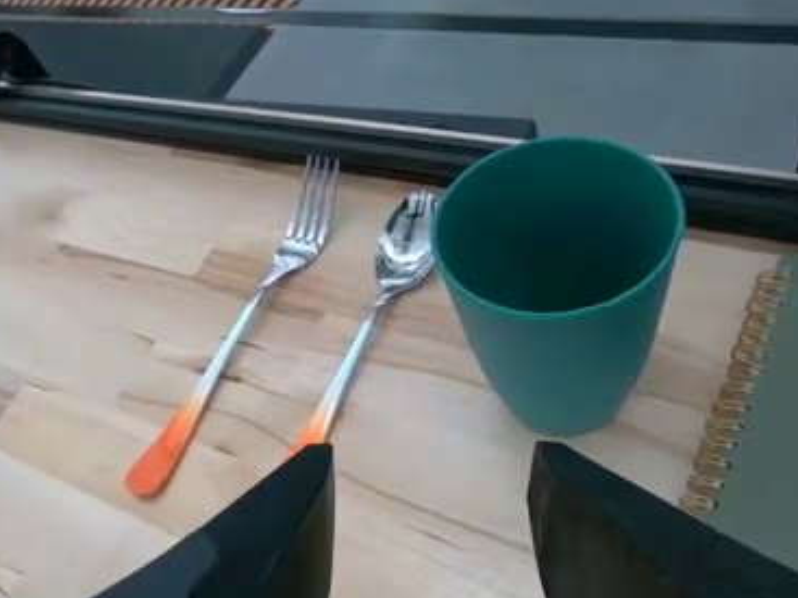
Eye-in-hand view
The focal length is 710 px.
Query: So that the arms' paths don't cross, which object should the right-hand arm in the image handle, the teal cup seen at (559, 275) or the spoon seen at (370, 316)?
Result: The teal cup.
Query: If the fork seen at (233, 340) were pushed sideways toward the image's middle, would it go right or left?
Result: Right.
